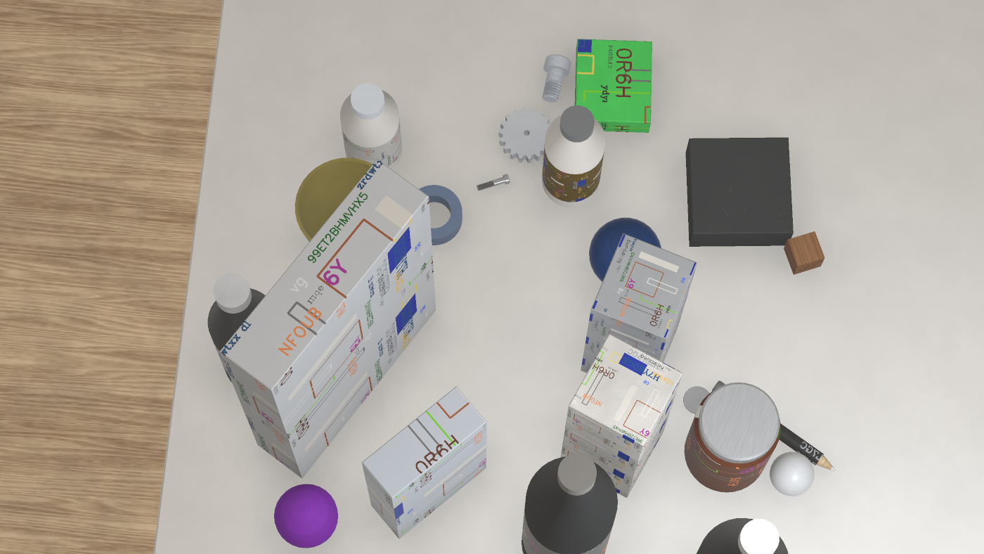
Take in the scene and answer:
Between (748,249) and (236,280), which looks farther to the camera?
(748,249)

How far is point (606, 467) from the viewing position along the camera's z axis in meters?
2.048

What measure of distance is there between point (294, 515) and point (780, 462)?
0.435m

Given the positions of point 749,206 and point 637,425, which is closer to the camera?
point 637,425

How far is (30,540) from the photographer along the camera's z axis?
290.2 centimetres

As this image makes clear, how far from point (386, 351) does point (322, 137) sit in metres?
0.244

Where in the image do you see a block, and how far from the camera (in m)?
[804,252], 2.154 m

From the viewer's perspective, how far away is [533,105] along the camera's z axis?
222.4 cm

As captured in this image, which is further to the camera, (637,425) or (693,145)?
(693,145)

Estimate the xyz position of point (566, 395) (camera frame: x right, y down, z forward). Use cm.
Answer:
(6.8, 10.8, 214.2)

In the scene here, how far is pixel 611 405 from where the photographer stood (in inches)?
75.49

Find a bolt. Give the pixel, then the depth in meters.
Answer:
(554, 76), 2.211 meters

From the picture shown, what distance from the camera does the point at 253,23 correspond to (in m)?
2.246

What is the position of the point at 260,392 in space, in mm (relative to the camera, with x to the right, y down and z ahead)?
(-183, 91, 1849)

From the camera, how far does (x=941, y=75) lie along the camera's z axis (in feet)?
7.332

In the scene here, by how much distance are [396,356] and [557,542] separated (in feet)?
0.998

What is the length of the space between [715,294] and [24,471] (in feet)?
3.671

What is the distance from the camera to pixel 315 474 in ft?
6.952

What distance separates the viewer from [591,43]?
87.08 inches
